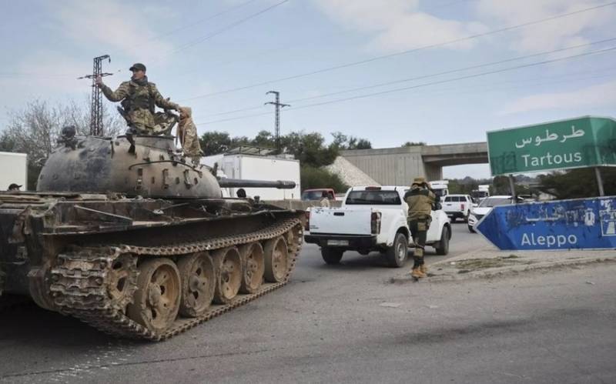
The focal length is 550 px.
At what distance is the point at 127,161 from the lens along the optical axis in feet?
23.3

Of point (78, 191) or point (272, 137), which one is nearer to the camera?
point (78, 191)

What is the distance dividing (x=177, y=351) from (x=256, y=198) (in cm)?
418

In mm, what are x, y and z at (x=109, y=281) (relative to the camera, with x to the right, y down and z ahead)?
(-1811, 816, 4984)

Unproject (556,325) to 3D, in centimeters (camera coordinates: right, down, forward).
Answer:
(278, 150, 611)

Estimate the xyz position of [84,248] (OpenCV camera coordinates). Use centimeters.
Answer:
(-210, 54, 512)

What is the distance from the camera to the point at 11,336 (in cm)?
614

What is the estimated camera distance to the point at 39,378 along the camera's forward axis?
15.2 ft

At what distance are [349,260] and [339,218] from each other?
210 centimetres

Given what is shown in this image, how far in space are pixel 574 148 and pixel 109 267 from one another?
696 centimetres

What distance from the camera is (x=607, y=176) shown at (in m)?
21.0

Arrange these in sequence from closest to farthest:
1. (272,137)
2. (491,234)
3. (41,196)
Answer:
(41,196) → (491,234) → (272,137)

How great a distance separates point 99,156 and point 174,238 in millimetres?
1561

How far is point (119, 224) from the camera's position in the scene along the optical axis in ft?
17.0

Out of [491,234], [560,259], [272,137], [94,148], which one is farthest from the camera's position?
[272,137]

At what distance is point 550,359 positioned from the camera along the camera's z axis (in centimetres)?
494

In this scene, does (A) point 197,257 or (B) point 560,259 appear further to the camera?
(B) point 560,259

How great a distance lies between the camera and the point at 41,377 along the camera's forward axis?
4.65 metres

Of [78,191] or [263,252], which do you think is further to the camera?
[263,252]

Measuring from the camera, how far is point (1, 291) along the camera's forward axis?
5.24 metres

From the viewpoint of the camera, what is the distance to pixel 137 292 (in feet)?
18.5

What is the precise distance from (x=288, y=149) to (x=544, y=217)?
55.3 m

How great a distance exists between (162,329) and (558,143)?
257 inches
